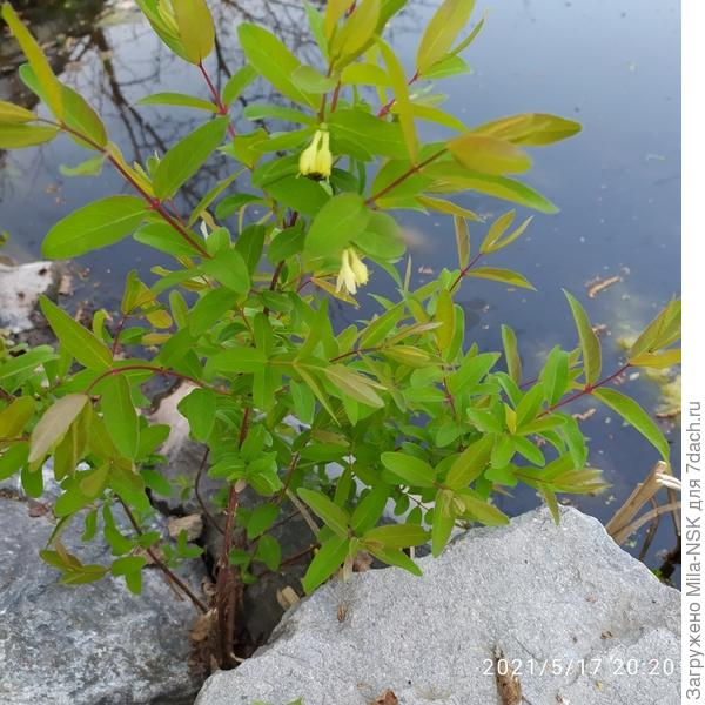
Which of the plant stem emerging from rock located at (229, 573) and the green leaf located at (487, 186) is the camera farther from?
The plant stem emerging from rock
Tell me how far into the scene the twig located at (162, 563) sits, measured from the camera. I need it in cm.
Roughly 70.6 centimeters
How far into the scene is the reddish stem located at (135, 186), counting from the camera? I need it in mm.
Roughly 446 millimeters
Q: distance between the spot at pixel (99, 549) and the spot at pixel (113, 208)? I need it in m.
Roughly 0.373 meters
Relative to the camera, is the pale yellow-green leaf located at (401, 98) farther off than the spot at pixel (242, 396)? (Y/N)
N
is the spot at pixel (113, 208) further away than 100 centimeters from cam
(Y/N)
N
